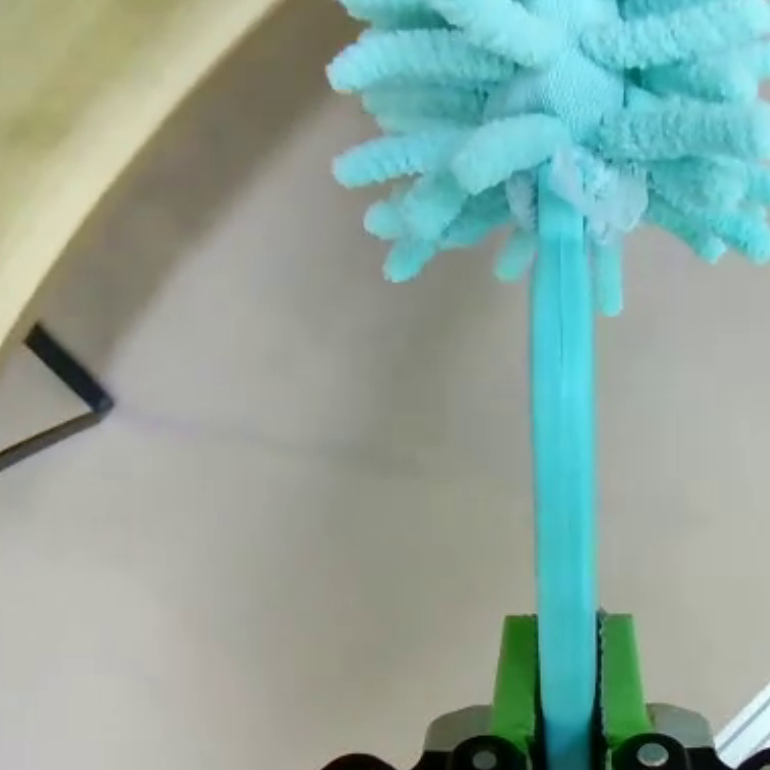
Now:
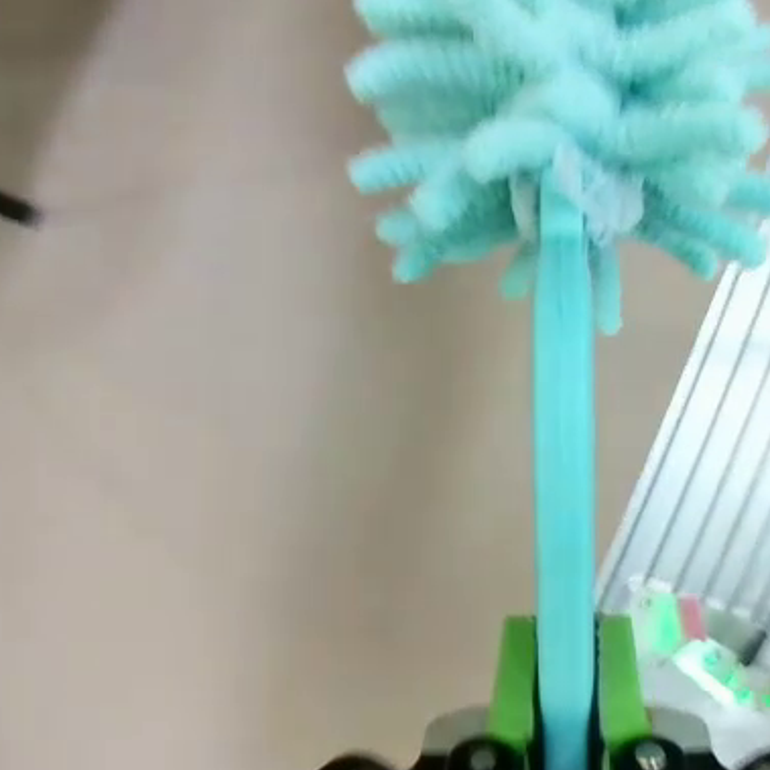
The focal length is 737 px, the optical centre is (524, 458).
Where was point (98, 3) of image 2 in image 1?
[230, 167]
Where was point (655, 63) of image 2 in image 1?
moved
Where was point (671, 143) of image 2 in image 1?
moved
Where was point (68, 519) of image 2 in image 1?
[95, 696]
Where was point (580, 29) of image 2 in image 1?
moved
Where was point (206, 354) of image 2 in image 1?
[265, 615]
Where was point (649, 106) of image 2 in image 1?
moved
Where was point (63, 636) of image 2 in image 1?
out of view
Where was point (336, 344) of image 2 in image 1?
[397, 647]
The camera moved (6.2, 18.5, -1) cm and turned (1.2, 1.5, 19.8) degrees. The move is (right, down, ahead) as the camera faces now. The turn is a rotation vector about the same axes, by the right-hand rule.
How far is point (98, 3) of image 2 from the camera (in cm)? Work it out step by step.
Same point in image 1: (230, 167)
Lens distortion: too large to triangulate
Depth by eye ≈ 30.9 cm
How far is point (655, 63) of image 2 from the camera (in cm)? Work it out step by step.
Same point in image 1: it moved, so can't triangulate
Depth by eye ≈ 11.3 cm
